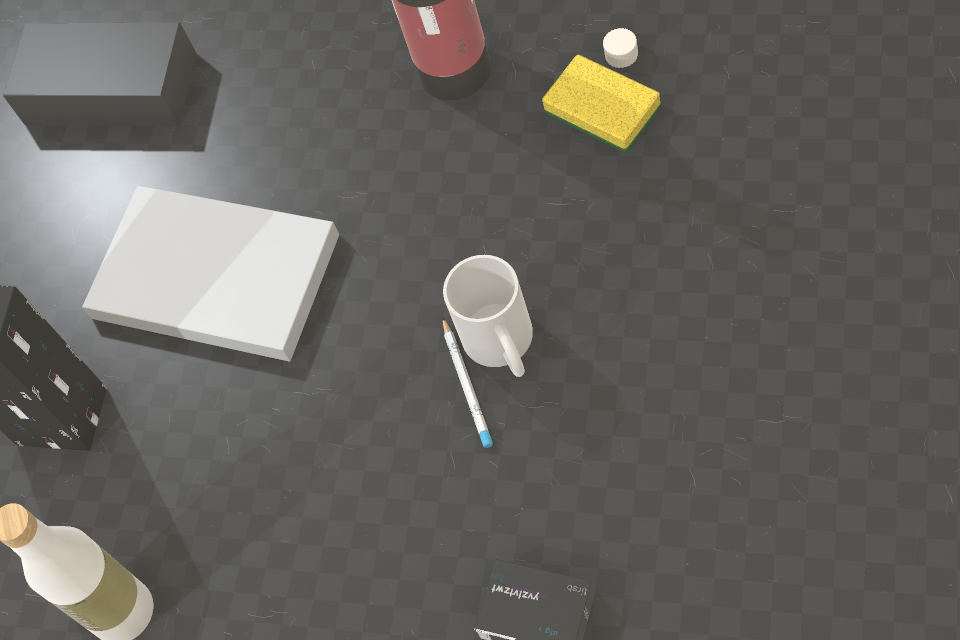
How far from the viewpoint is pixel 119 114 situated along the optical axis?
5.352ft

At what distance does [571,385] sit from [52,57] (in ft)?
2.168

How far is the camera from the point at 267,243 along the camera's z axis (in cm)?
152.1

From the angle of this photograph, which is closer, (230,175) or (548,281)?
(548,281)

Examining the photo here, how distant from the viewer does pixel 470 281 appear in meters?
1.426

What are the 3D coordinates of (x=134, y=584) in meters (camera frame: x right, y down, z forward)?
(-0.299, 0.229, 1.359)

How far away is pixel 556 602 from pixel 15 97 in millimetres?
786

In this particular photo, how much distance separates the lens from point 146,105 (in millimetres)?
1609

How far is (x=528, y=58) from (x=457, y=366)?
0.355m

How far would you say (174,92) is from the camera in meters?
1.623

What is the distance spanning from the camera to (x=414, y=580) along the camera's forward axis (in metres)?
1.365

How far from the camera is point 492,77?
1.599 m

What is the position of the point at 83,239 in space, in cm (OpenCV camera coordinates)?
(-40.3, -8.2, 159.3)

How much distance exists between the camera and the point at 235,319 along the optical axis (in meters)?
1.487

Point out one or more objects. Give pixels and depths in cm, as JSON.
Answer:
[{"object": "box", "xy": [212, 272], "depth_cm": 151.6}, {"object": "pencil", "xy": [467, 386], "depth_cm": 143.3}]

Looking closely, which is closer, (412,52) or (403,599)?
(403,599)

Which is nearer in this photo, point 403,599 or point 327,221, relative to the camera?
point 403,599

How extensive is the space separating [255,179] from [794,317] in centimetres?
55.8
